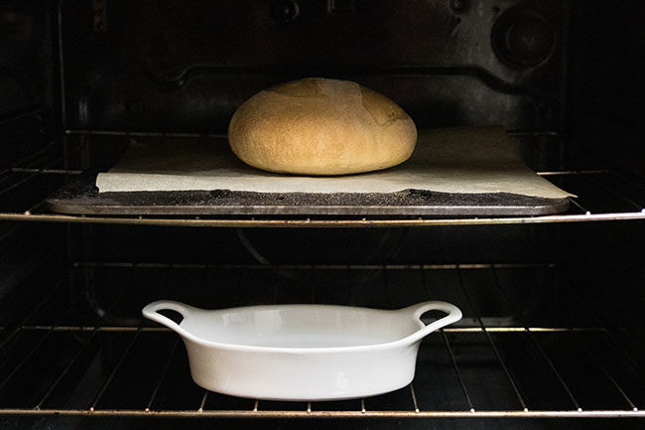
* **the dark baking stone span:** 39.8 cm
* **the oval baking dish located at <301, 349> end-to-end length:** 24.9 cm
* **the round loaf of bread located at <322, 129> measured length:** 15.5 cm
